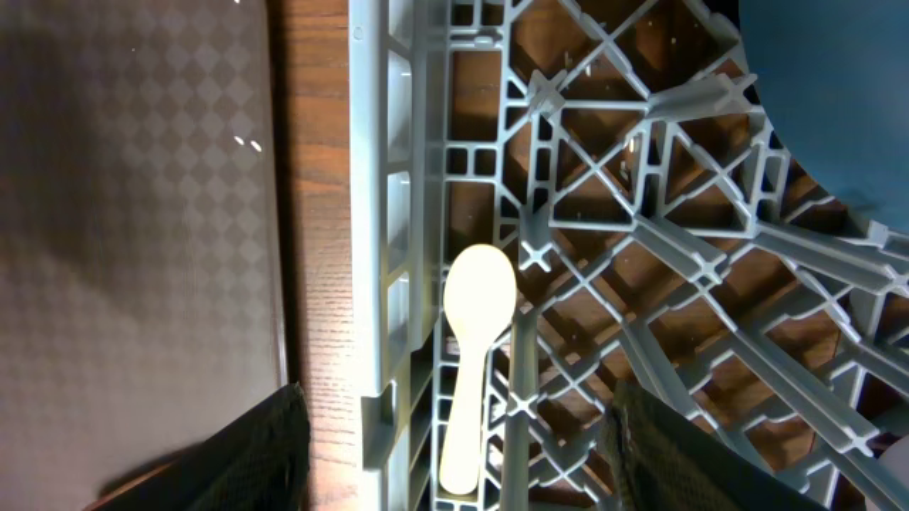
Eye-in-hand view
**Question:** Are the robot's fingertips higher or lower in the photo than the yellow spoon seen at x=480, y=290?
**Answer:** Lower

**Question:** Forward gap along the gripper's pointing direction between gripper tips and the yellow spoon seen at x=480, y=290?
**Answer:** 111mm

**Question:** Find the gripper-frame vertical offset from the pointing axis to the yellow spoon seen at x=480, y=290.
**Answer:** 31mm down

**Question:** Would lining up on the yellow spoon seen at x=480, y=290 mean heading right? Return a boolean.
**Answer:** True

